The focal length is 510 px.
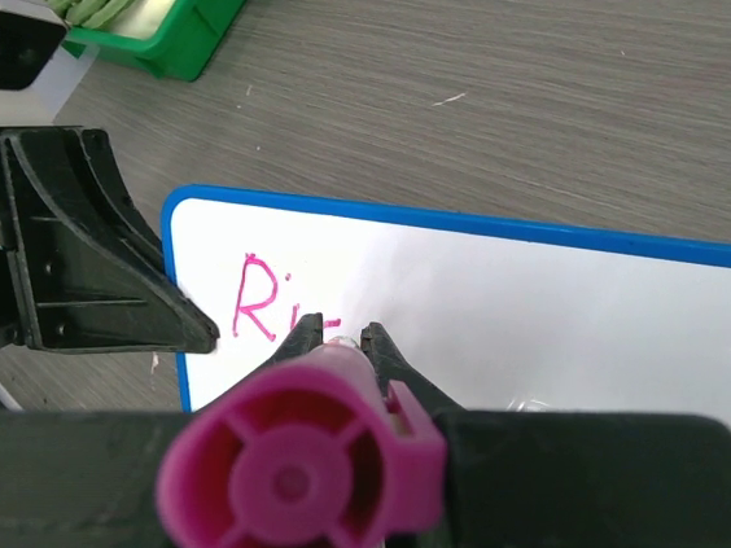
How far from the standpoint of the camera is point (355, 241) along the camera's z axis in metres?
0.19

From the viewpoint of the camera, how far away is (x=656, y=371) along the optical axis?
0.502 ft

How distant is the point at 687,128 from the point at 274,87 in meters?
0.31

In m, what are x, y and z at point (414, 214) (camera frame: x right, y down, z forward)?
(0.016, -0.020, 0.171)

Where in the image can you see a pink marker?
[297,479]

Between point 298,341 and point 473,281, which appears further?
point 473,281

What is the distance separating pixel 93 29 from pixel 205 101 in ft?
0.41

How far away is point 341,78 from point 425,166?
0.12 metres

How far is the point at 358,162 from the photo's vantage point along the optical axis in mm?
374

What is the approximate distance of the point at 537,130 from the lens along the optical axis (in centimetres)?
33.1

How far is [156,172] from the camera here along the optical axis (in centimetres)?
45.0

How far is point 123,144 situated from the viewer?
482mm

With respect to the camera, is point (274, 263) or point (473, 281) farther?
point (274, 263)

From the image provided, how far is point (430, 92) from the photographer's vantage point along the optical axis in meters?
0.37

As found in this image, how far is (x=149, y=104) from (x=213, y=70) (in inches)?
2.96

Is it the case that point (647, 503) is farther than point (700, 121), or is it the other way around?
point (700, 121)

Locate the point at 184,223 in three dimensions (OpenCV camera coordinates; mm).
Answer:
(-78, -22, 215)

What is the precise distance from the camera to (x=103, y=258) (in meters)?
0.22
